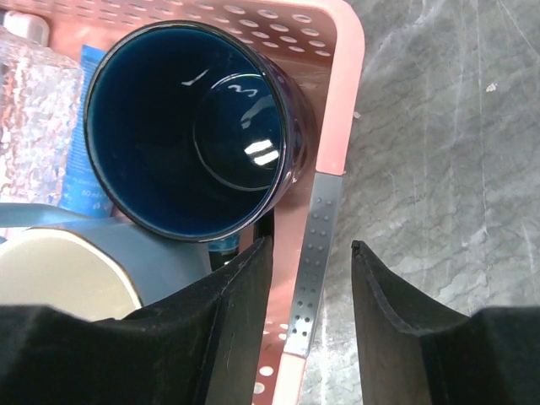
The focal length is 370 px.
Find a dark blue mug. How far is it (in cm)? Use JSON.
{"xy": [202, 128], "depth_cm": 21.3}
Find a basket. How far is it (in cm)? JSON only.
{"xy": [305, 33], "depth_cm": 16.1}
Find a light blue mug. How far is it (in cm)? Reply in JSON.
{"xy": [87, 266], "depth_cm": 14.3}
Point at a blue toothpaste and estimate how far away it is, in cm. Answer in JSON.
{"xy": [84, 198], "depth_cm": 22.0}
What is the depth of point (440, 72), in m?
0.208
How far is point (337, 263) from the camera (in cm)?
23.4
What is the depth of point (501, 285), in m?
0.217
